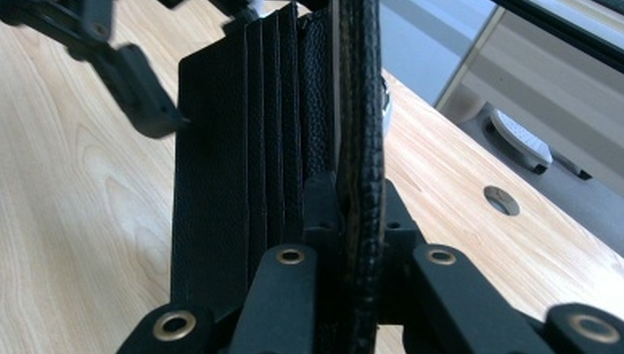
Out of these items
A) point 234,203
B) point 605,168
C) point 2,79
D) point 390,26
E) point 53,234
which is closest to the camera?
point 234,203

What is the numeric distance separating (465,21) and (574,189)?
103.4cm

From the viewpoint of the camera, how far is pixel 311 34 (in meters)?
0.161

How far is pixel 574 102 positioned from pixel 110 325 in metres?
1.423

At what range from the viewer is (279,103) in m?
0.165

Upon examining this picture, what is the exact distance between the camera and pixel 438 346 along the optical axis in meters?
0.063

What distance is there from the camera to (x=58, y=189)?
0.873ft

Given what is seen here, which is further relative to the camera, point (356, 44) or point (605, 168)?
point (605, 168)

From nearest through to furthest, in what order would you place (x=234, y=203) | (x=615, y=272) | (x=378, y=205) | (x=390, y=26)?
(x=378, y=205) < (x=234, y=203) < (x=615, y=272) < (x=390, y=26)

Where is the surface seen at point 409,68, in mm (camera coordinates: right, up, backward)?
(439, 490, -1569)

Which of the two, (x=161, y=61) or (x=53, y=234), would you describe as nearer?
(x=53, y=234)

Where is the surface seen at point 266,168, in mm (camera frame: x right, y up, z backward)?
(-22, 4, -167)

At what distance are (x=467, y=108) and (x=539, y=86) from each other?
523 millimetres

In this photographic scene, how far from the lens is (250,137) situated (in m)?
0.174

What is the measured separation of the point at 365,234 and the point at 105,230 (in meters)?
0.244

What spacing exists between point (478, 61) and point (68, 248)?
1478 mm

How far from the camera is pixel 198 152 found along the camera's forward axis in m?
0.192

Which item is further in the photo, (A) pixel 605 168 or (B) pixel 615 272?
(A) pixel 605 168

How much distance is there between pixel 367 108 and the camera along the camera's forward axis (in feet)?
0.236

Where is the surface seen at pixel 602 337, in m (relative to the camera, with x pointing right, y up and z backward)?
(0.044, -0.024, -0.052)

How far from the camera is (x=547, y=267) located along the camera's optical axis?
373 millimetres

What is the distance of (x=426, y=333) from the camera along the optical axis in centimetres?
6.7

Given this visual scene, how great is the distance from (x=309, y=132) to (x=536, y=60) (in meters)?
1.372
